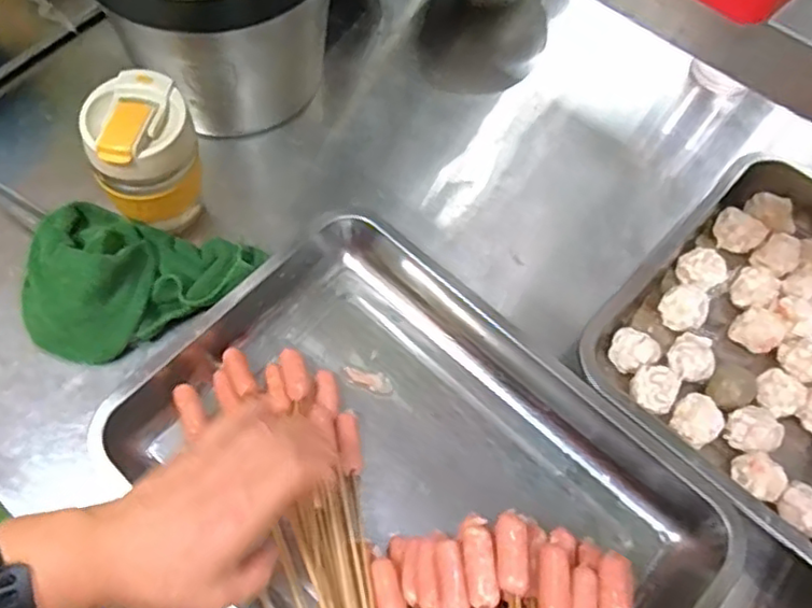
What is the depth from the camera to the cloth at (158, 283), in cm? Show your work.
Edges: (27, 259), (266, 259)
Real size across the line of sight ~ 19.1 cm
Size in the image = 266 - 27 = 239 px
Focal length ~ 680 px
Distance = focal length * real size / size in the image = 680 * 19.1 / 239 = 54.3 cm
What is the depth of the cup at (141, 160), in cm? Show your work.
Edges: (119, 72), (180, 232)
Real size across the line of sight ~ 13.9 cm
Size in the image = sqrt((180 - 119)**2 + (232 - 72)**2) = 171 px
Distance = focal length * real size / size in the image = 680 * 13.9 / 171 = 55.3 cm
